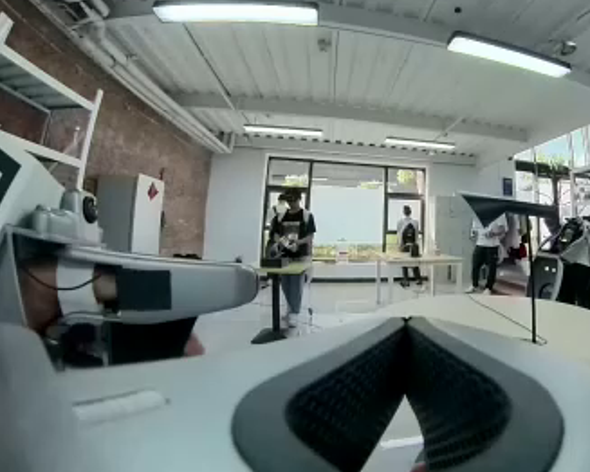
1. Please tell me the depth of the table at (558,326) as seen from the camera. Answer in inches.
Somewhere near 22.6 inches.
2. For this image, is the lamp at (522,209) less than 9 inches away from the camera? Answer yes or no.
No.
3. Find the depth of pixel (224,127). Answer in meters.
4.352 meters from the camera.
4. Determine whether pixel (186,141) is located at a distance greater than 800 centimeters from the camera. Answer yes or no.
No.
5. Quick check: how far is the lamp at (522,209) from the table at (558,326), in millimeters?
Close to 445 millimeters.
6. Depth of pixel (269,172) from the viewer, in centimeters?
Close to 445.3 centimeters.
